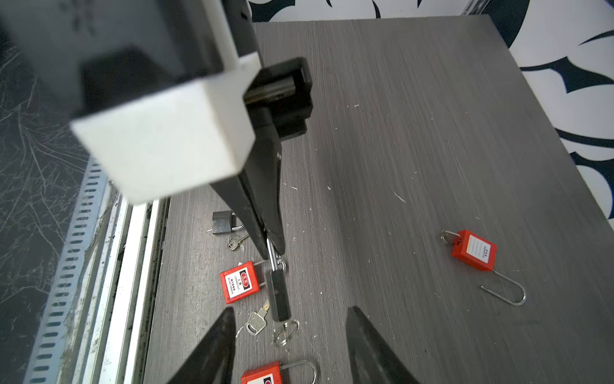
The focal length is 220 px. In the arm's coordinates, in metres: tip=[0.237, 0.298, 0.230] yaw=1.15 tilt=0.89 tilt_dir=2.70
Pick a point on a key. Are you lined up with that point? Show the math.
Key: at (256, 323)
Going straight down, the gripper lands at: (289, 311)
Error right in the image ≈ -0.039 m
Error up in the image ≈ -0.022 m
Image right, in the arm's axes = (cos(yaw), sin(yaw)) = (cos(1.15), sin(1.15)) = (0.408, 0.913)
Image up, in the arm's axes = (-sin(yaw), cos(yaw)) = (-0.913, 0.408)
Move = error right * image right + error up * image up = -0.039 * (0.408, 0.913) + (-0.022) * (-0.913, 0.408) = (0.004, -0.045) m
Goal = tip + move = (0.237, 0.298) + (0.004, -0.045) = (0.241, 0.253) m
Length of the move = sqrt(0.004^2 + (-0.045)^2) = 0.045 m
Lined up (within 0.02 m)? 0.045 >= 0.02, so no
